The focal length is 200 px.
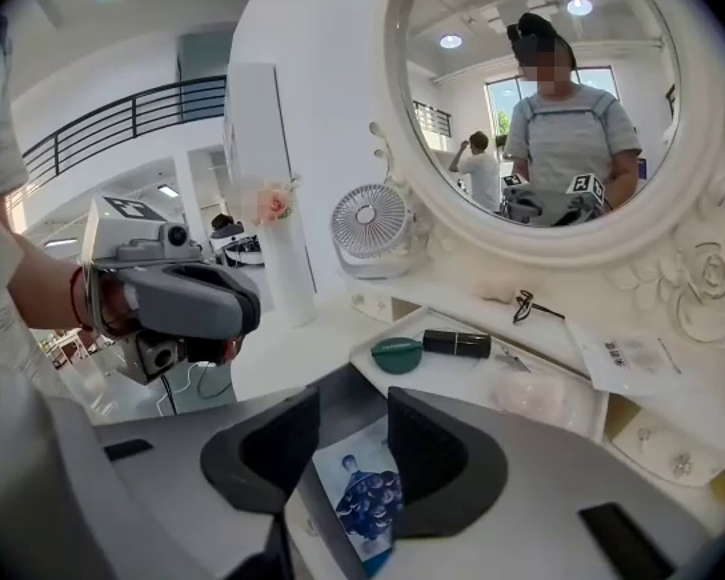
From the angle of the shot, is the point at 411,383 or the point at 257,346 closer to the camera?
the point at 411,383

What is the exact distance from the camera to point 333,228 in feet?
1.25

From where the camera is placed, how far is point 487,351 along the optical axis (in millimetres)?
189

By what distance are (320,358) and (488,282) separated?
296 mm

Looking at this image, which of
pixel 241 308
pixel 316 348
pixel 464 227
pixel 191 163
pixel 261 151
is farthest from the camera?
pixel 191 163

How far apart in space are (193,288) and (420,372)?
20.5 cm

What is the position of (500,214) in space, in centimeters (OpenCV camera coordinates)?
(22.3, -12.2, 27.9)

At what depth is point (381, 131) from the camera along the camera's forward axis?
0.36 meters

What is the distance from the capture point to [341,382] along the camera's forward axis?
229mm

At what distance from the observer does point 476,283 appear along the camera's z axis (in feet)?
0.92

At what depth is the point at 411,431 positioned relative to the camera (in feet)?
0.25

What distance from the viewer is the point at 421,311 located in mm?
284

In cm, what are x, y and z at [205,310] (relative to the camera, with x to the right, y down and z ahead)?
(-8.4, 1.1, 9.0)

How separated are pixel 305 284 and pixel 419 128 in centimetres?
40.6

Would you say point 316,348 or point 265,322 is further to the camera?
point 265,322

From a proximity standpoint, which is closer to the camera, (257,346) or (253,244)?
(257,346)

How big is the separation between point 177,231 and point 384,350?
0.23 m

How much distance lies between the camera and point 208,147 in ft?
7.02

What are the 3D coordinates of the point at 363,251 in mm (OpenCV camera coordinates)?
(1, -68, 351)

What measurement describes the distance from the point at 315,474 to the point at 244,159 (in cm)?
118.6

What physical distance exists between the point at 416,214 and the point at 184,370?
7.040 ft

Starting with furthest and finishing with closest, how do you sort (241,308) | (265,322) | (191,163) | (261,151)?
(191,163), (261,151), (265,322), (241,308)

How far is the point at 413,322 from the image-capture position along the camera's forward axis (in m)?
0.27
